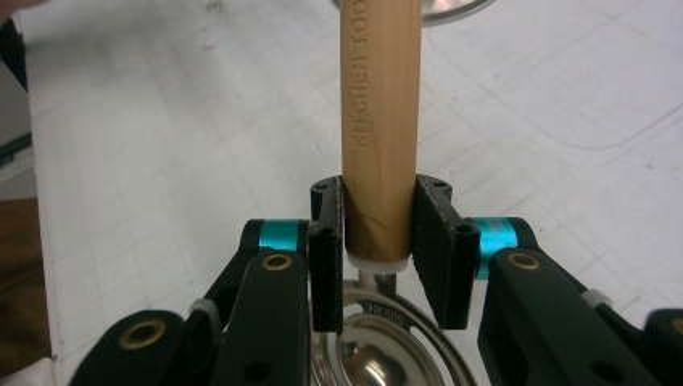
Estimate the depth separation of pixel (184, 69) relative to pixel (45, 248).
1: 2.5 inches 2: 4.1 inches 3: 6.8 inches
1
Estimate the depth separation of pixel (424, 29) relative to pixel (467, 348).
1: 8.7 inches 2: 4.6 inches
2
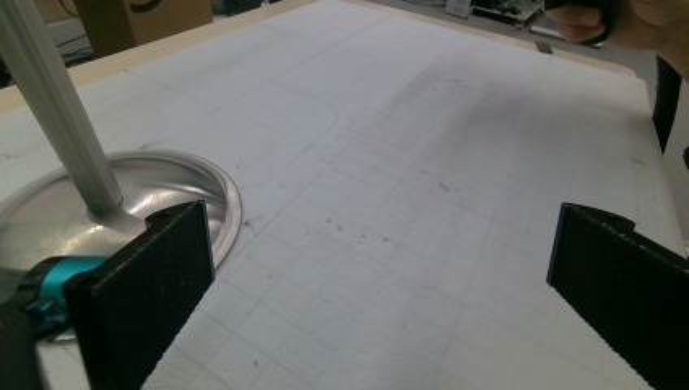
Estimate the depth separation of pixel (563, 85) relative to pixel (558, 187).
1: 14.6 inches 2: 66.9 inches 3: 31.3 inches 4: 6.8 inches
4
Estimate the depth separation of pixel (377, 70) relative to pixel (34, 145).
1: 6.9 inches 2: 4.2 inches 3: 18.2 inches 4: 11.2 inches
1
